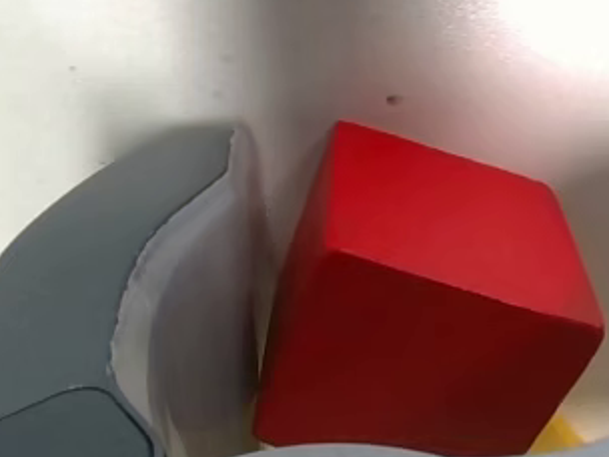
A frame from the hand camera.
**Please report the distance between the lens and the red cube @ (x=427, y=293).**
Around 107 mm.

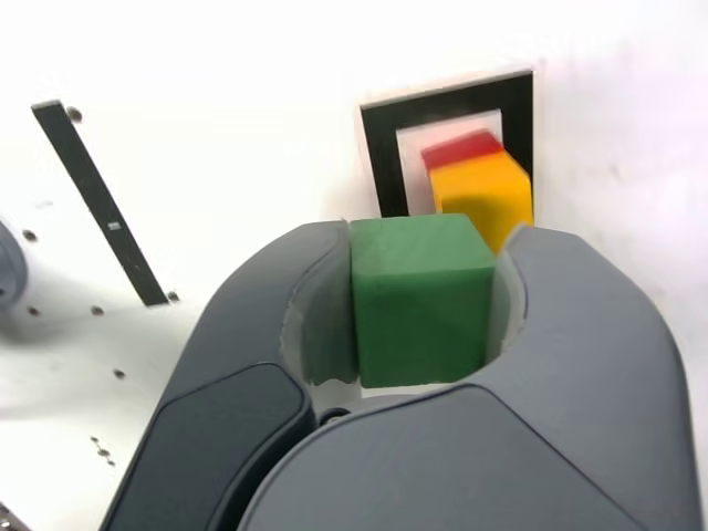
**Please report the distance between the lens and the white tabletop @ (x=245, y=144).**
Around 260 mm.

